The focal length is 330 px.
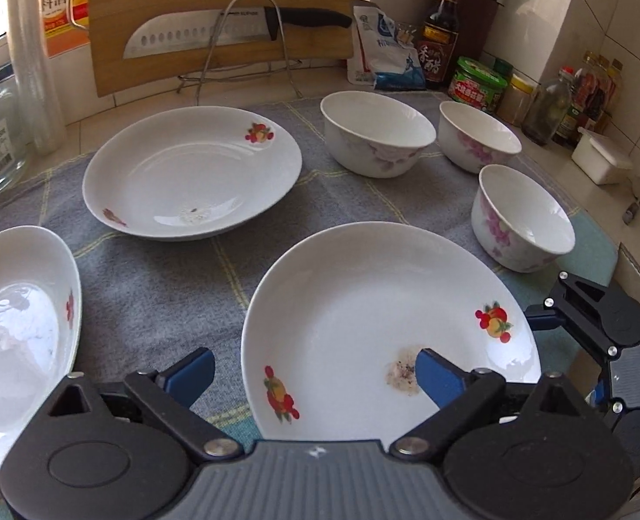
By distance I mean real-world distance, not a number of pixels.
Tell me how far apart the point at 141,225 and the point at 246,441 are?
16.9 centimetres

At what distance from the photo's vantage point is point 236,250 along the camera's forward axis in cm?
22.7

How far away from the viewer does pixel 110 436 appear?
0.052 m

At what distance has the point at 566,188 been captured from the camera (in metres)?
0.410

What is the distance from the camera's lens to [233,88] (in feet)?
1.329

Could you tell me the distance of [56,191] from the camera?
0.789 feet

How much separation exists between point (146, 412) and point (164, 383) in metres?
0.024

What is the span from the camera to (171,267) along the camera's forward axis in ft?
0.685

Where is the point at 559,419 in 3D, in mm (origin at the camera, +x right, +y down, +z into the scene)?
(58, 38, 55)

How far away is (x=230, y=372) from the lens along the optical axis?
174 mm

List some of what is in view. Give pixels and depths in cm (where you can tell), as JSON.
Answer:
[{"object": "wire rack", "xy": [250, 47]}, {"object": "grey-blue cloth", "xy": [154, 282], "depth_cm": 19.6}, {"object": "cutting board", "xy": [189, 63], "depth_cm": 30.6}]

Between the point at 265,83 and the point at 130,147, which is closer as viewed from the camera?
the point at 130,147

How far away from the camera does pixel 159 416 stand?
0.222ft

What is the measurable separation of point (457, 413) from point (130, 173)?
0.982ft

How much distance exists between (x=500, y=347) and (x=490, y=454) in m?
0.170

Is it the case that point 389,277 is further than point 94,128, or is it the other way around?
point 94,128

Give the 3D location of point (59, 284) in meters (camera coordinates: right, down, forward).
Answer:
(-0.178, 0.014, 0.169)
